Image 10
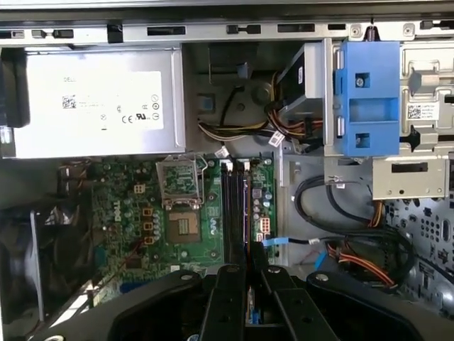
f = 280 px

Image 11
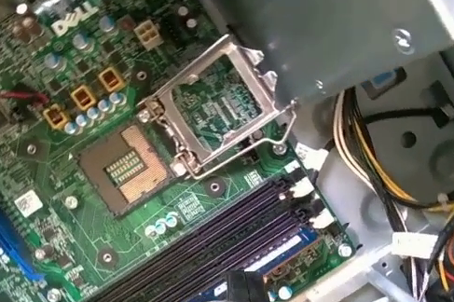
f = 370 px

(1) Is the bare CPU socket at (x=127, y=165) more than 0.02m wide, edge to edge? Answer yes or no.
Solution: yes
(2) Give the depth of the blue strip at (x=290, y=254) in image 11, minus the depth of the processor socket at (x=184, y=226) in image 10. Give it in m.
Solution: -0.177m
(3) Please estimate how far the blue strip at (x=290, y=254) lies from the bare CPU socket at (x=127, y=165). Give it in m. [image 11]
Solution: approx. 0.102m
